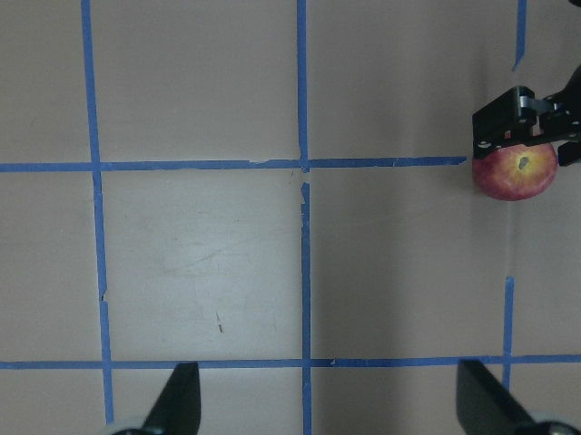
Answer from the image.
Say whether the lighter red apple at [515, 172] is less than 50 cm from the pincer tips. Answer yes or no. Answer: Yes.
